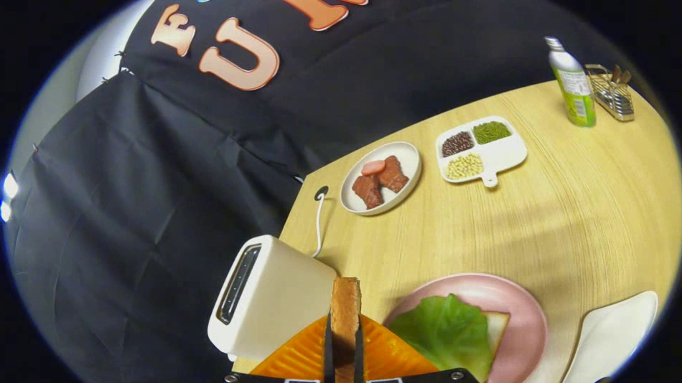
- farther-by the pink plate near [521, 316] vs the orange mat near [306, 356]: 7.1 centimetres
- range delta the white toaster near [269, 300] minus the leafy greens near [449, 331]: 8.2 centimetres
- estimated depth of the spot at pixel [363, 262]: 38.9 centimetres
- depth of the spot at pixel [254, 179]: 102.6 centimetres
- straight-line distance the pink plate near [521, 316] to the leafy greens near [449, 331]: 8.4 centimetres
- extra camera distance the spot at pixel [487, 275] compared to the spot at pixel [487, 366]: 7.0 centimetres
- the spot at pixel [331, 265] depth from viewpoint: 44.1 centimetres
